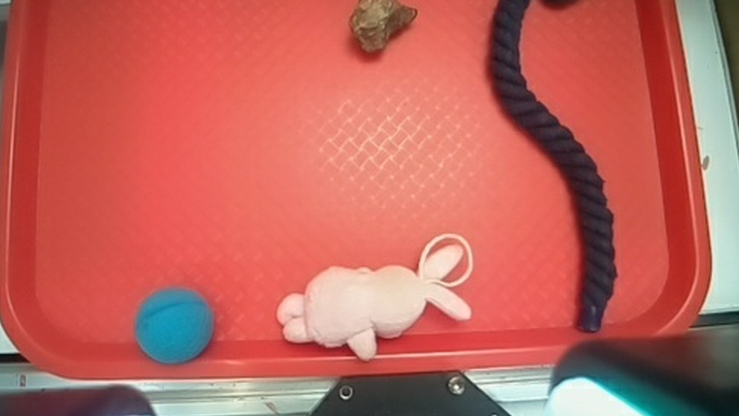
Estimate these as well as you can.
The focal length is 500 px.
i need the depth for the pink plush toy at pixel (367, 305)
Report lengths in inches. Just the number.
10.1
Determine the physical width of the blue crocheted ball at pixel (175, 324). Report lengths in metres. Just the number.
0.039
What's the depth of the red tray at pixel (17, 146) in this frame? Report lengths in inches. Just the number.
11.2
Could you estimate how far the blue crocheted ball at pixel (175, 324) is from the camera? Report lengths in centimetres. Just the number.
25.3
